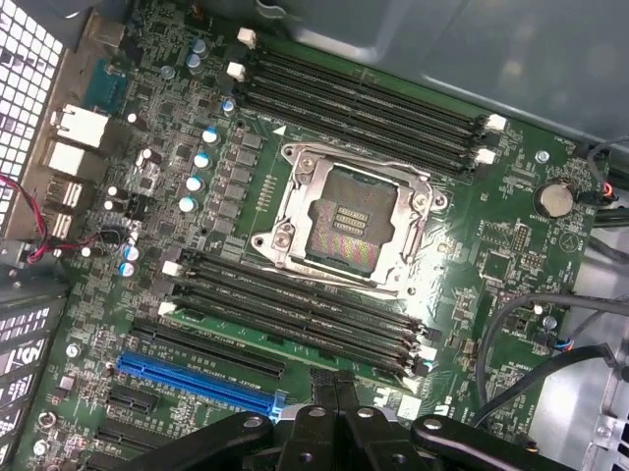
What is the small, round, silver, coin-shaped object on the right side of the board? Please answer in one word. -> Battery
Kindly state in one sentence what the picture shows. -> The picture shows an open computer case containing a green motherboard, with a black gripper at the lower edge of the view.
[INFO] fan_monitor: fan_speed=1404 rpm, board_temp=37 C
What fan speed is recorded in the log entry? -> The recorded fan speed is 1404 rpm.
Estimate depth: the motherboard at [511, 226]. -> 9.2 inches
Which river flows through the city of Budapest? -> The Danube
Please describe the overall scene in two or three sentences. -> The inside of a computer case is seen from above, with a green circuit board carrying a processor socket, long black memory slots and a blue expansion slot. Cables run along the right side, and metal ports line the left edge. A black gripper reaches into view from the bottom.
